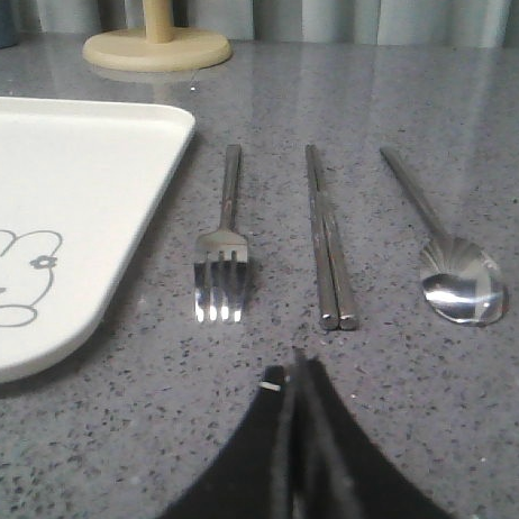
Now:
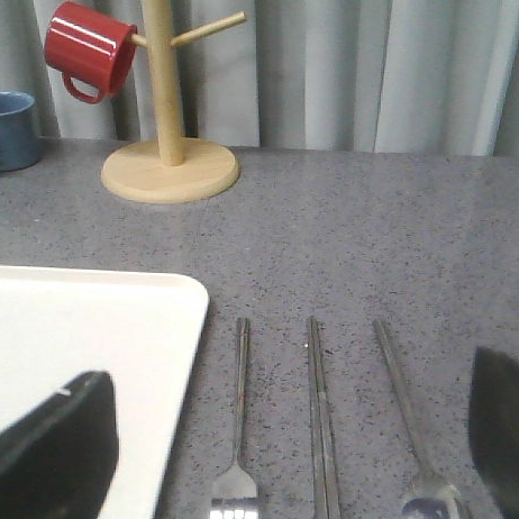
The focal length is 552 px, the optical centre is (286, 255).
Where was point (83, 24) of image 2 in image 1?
out of view
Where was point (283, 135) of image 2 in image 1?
[279, 32]
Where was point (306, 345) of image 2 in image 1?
[305, 164]
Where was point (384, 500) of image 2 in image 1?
[398, 270]
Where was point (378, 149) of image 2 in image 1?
[380, 43]
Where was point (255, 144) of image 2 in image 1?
[249, 38]
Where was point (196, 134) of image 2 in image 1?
[185, 24]
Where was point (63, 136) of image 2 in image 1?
[45, 30]
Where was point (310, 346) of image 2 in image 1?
[309, 163]
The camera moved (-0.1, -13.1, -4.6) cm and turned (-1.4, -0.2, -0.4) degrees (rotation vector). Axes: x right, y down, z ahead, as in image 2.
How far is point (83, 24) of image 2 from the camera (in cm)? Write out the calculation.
In image 1: out of view, so can't triangulate
Depth by eye ≈ 51.0 cm
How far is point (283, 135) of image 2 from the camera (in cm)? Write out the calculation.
In image 1: (279, 32)
Lens distortion: small
Corrected for the turn = (279, 32) rotated by (1.4, 0.2, 0.4) degrees = (282, 16)
Disparity in y = 16 - 135 = -119 px
Pixels from centre = 16 - 255 = -239 px
Depth = (focal length * move down - pixels from centre * move ahead) / disparity = (552 * (-13.1) - (-239) * (-4.6)) / (-119) = (-7231.2 - 1099.4) / (-119) = -8330.6 / (-119) = 70.0 cm
